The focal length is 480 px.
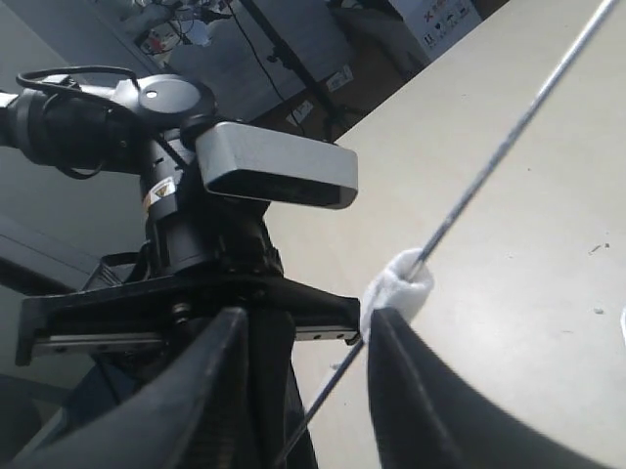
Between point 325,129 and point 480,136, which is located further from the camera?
point 325,129

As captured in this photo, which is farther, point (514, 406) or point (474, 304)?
point (474, 304)

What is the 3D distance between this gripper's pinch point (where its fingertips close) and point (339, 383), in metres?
0.375

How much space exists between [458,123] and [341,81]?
1.313m

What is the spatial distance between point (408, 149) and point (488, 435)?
66.7cm

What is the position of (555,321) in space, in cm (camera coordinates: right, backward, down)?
(18.9, -37.9, 8.4)

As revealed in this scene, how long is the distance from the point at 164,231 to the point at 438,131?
56.1 centimetres

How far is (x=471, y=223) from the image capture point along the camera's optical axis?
0.516 metres

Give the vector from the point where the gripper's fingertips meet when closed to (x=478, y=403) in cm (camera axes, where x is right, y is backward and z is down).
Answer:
(2.7, 4.3, -0.2)

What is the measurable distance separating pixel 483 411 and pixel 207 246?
14.6 centimetres

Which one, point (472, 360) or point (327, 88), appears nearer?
point (472, 360)

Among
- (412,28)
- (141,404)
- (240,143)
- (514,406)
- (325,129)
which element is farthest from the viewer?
(325,129)

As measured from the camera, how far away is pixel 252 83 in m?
1.870

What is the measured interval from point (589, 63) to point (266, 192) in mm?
555

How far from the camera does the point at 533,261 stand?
0.432 m

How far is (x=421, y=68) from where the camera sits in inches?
69.52

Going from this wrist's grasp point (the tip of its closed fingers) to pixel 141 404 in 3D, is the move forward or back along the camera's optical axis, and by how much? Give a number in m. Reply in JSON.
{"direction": "back", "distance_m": 0.045}

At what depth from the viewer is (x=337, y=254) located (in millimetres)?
632

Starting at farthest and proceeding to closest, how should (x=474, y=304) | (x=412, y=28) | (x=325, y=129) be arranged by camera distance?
(x=325, y=129)
(x=412, y=28)
(x=474, y=304)

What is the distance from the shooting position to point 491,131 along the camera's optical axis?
2.019 ft

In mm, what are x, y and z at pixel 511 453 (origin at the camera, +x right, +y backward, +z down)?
(26, -63, 31)

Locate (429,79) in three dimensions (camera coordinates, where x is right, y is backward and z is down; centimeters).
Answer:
(20.6, -84.1, -23.4)

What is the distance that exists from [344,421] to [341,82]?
1656 millimetres

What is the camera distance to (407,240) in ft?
1.843

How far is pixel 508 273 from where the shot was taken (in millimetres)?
440

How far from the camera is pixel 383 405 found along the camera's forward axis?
0.102 m

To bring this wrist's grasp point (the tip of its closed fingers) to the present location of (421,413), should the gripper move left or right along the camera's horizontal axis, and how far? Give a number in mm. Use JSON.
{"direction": "right", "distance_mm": 18}
